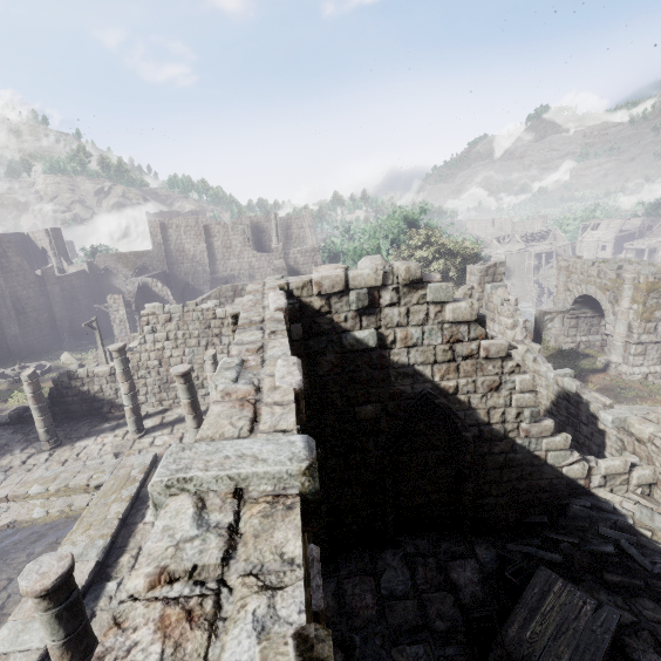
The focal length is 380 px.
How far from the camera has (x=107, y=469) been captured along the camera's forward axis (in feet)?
41.9

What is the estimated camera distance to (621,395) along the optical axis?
18767 mm

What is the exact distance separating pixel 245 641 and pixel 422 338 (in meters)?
7.14

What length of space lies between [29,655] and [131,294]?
3241 cm

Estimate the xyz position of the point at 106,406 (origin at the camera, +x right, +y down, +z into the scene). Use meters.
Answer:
(-10.65, 3.57, 17.41)

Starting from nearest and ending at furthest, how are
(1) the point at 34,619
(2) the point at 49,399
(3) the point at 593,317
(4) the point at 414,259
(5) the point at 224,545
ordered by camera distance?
(5) the point at 224,545 → (1) the point at 34,619 → (2) the point at 49,399 → (3) the point at 593,317 → (4) the point at 414,259

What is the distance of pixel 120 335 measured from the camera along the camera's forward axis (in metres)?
32.5

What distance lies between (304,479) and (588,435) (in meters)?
13.5

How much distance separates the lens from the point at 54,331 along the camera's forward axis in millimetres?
40677

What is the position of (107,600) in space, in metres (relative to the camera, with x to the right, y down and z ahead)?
(-5.14, 6.21, 8.38)

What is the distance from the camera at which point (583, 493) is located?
952 centimetres

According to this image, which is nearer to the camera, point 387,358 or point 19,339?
point 387,358

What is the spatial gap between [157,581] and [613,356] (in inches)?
1034

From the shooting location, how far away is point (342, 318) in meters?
7.50

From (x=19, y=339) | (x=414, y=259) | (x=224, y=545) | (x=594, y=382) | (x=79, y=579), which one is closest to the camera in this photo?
(x=224, y=545)

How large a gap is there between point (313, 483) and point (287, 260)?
47.7 m

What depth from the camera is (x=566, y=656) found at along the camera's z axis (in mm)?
6373

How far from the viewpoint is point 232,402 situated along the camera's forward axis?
2701mm

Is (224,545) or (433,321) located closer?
(224,545)

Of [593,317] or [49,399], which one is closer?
[49,399]

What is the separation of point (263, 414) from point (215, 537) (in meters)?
1.09

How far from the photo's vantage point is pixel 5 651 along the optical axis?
7136 mm

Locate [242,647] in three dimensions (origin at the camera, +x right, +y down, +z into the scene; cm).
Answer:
(-25, 90, 104)
